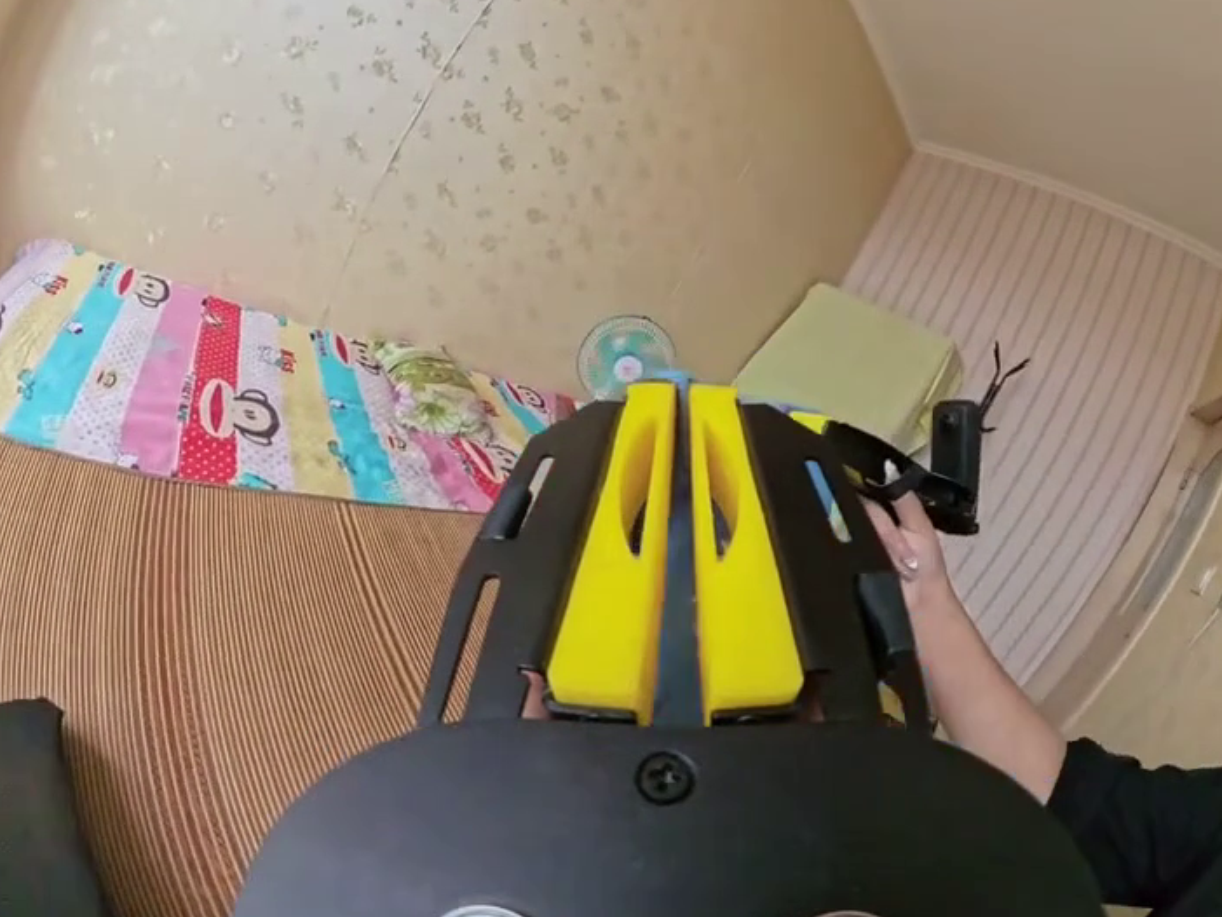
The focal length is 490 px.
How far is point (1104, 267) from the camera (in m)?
2.18
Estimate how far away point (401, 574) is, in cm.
68.5
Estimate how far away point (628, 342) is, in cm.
170.3
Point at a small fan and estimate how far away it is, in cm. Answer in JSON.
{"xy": [621, 353], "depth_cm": 171.3}
